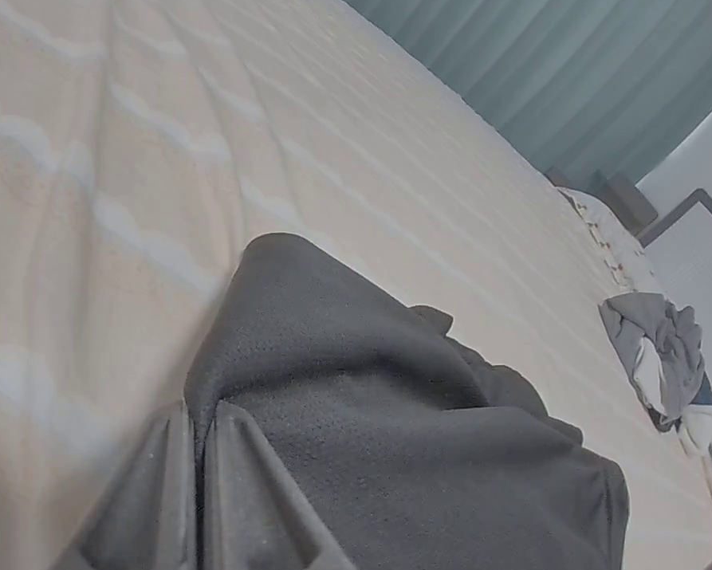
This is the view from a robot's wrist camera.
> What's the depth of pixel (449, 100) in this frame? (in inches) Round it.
41
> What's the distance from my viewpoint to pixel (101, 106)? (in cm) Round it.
15
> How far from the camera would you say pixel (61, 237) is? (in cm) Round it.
11
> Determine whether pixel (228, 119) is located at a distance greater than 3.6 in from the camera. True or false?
true
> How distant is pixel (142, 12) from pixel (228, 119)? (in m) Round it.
0.12
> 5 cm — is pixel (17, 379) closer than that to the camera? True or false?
false
